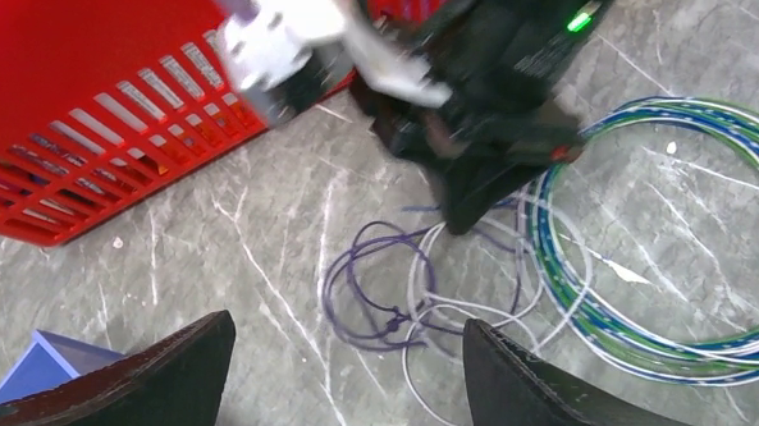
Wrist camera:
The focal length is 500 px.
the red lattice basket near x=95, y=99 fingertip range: 24.2 centimetres
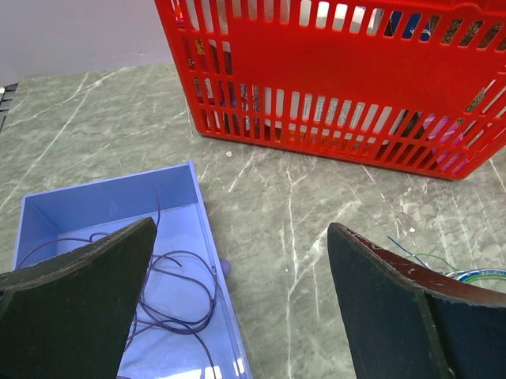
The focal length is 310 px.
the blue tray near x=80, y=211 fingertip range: 25.9 centimetres
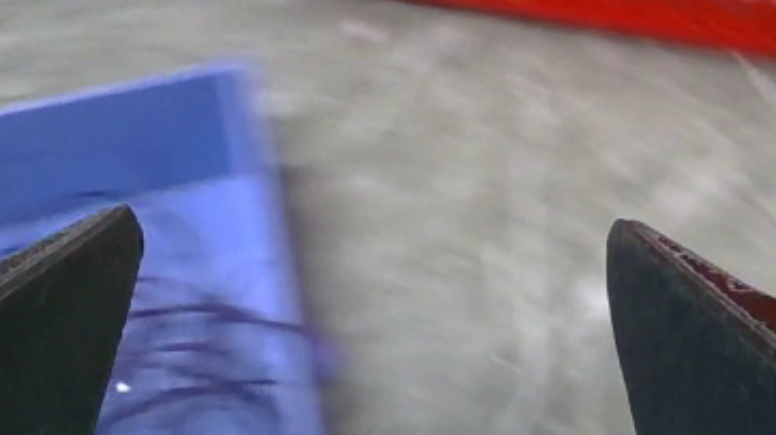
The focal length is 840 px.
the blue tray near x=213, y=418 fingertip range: 19.3 centimetres
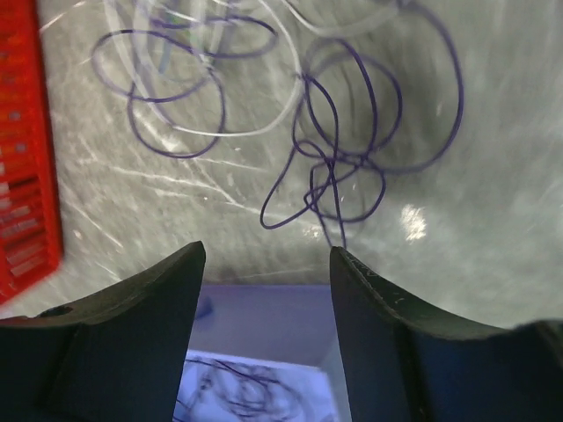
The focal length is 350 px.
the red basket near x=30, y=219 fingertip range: 29.3 centimetres
